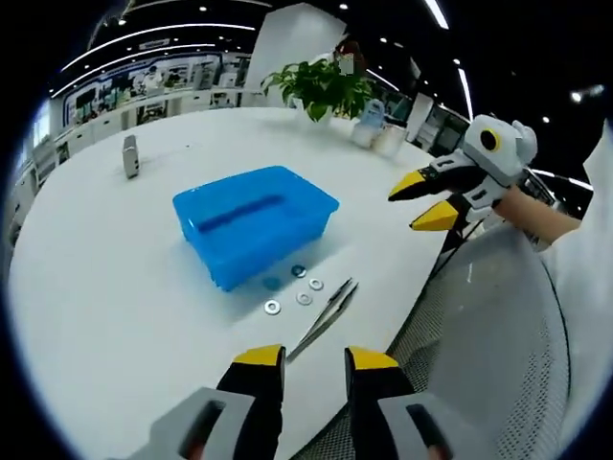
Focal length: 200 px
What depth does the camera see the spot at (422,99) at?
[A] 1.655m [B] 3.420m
[B] 3.420m
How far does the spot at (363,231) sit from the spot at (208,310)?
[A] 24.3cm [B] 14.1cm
[A] 24.3cm
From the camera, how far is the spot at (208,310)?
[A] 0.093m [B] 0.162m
[B] 0.162m
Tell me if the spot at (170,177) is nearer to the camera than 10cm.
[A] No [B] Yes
[A] No
